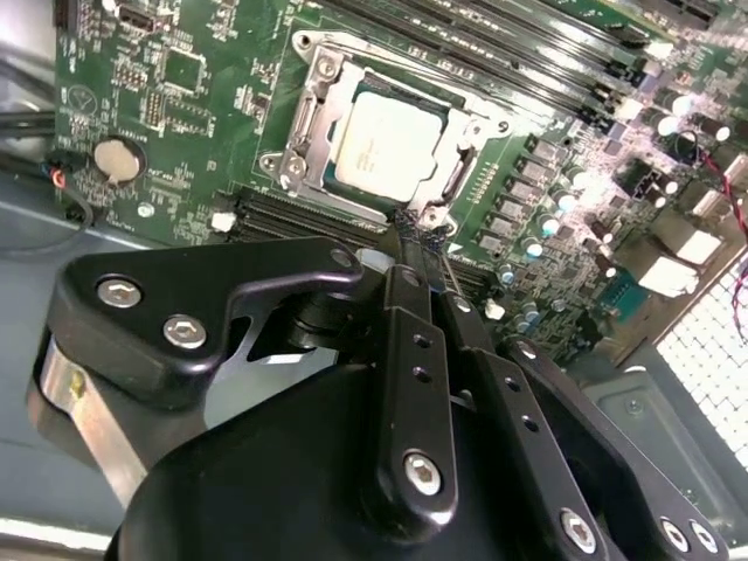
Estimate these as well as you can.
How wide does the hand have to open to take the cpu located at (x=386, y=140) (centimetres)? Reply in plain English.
From the image, the width of the cpu located at (x=386, y=140) is estimated at 4.3 centimetres.

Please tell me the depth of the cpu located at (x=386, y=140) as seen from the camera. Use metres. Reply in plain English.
The distance between the lens and the cpu located at (x=386, y=140) is 0.204 metres.

